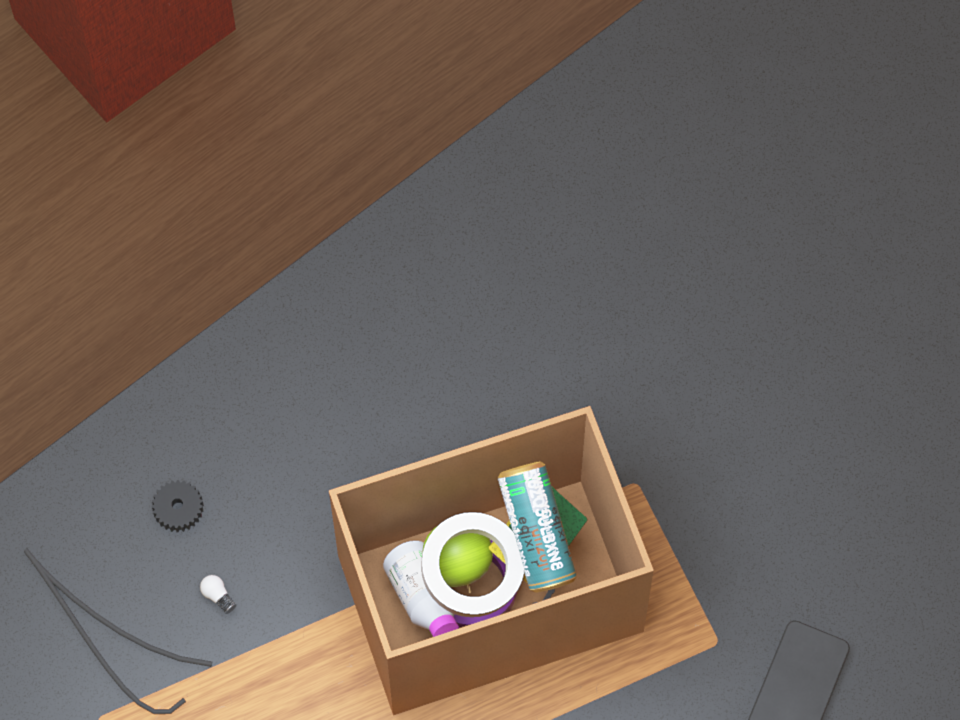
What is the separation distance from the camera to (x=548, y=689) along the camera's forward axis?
3.409m

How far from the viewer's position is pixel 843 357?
11.690ft

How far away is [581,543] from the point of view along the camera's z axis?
3472 mm

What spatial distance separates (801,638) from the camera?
3423 mm

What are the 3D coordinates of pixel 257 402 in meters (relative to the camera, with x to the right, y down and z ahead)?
(-0.261, 0.050, 3.543)

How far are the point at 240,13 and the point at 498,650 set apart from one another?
5.147 feet

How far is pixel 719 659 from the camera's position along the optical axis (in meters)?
3.422

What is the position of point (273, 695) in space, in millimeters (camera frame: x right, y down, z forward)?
(-233, 378, 3407)

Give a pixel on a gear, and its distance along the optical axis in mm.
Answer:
(181, 514), 3473 mm

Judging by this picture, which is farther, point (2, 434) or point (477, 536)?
point (2, 434)

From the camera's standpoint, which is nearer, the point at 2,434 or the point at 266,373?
the point at 266,373

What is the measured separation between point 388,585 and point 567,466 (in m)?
0.246

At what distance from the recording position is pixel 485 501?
3.451 metres

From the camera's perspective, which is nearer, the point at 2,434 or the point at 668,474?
the point at 668,474

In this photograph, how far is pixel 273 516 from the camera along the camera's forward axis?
3.489 meters

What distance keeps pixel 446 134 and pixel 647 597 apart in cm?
134.2

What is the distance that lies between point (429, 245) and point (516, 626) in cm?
57.3

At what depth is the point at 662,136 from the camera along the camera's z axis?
12.055 feet
